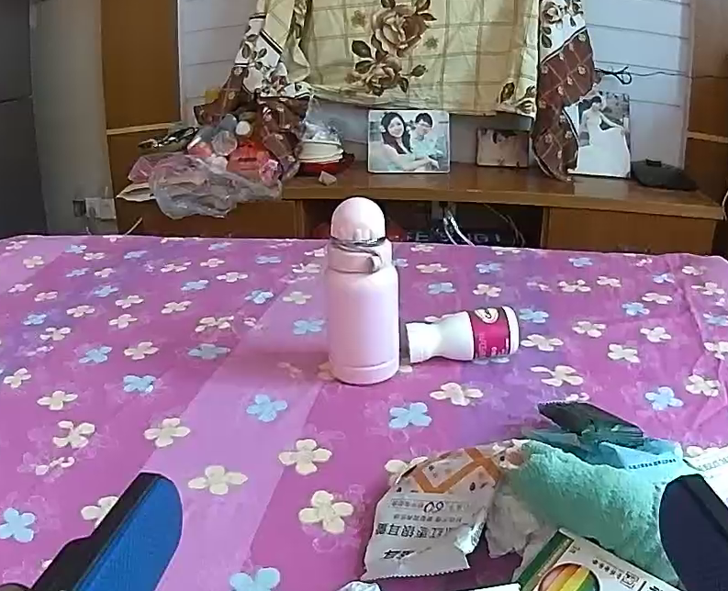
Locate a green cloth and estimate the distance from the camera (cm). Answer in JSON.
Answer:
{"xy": [588, 496], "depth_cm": 26.8}

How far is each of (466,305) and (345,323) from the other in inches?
9.23

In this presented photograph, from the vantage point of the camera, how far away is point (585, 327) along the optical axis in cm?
61.4

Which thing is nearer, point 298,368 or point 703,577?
point 703,577

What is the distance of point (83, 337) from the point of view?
63.4 centimetres

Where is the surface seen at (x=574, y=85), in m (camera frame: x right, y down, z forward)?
(0.589, -0.608, 1.457)

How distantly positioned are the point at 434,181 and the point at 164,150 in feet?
2.730

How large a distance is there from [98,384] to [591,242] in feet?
4.471

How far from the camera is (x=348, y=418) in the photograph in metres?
0.474

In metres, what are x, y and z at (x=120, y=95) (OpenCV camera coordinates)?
(-0.916, -0.742, 1.874)

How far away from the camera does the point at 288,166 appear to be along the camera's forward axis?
63.66 inches

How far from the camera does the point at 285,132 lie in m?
1.632

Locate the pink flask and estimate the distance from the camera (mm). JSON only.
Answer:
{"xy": [360, 294], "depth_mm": 489}

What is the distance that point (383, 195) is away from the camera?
1568 mm

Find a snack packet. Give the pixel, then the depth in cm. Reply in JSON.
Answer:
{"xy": [427, 518], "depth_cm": 33.0}

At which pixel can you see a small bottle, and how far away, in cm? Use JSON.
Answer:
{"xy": [464, 335], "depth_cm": 53.6}

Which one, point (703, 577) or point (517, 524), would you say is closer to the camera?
point (703, 577)

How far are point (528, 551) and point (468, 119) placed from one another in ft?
5.325

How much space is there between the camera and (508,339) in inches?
20.98

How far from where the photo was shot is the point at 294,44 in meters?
1.621

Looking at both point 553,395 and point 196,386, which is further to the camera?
point 196,386
